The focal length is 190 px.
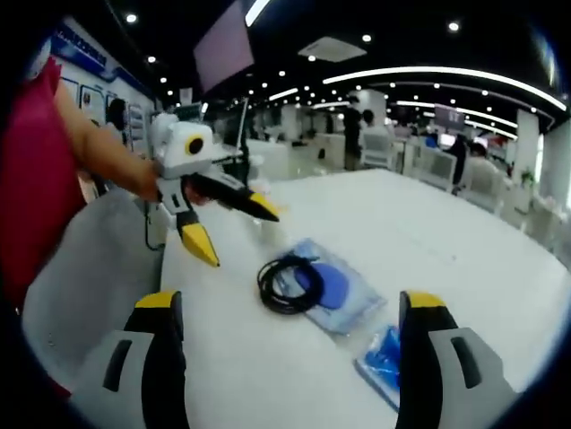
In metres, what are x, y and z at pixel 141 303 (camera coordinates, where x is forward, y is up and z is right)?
(0.070, -0.047, -0.076)

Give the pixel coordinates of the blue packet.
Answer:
[385, 364]

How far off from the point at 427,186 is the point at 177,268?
1.154 metres

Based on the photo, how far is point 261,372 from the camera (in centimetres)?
17.5

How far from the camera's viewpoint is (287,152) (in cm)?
220.6

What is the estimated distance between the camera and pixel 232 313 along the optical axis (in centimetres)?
26.1

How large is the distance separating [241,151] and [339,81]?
5.067 metres

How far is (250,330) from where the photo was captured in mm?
235

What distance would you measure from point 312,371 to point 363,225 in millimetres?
401

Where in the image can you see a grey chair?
(84,268)

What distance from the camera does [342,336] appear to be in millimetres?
219

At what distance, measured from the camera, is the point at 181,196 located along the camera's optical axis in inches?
7.94

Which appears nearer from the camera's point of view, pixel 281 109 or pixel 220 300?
pixel 220 300

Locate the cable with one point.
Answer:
[286, 284]

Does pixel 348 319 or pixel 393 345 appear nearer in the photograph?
pixel 393 345

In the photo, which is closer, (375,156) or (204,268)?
(204,268)

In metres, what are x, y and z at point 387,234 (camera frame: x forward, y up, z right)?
(0.443, -0.053, 0.265)

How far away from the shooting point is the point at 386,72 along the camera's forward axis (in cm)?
294.8

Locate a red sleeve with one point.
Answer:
(34, 179)

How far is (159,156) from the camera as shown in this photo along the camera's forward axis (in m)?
0.194

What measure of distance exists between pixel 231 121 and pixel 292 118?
4.573 meters
